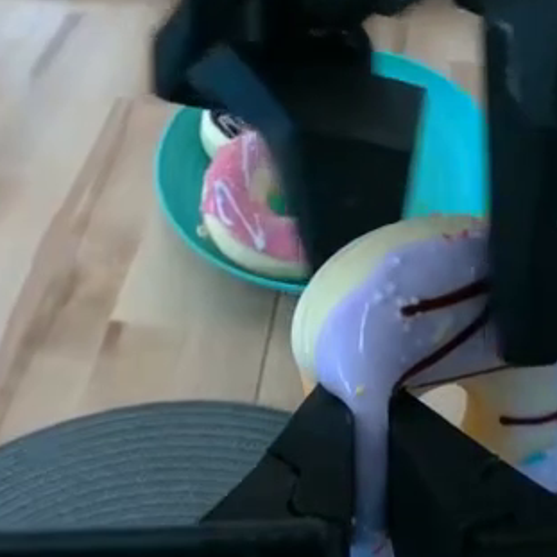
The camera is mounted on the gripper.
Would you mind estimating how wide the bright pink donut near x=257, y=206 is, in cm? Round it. 4 centimeters
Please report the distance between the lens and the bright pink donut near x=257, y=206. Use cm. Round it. 29 centimeters
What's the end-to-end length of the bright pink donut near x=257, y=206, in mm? 72 millimeters
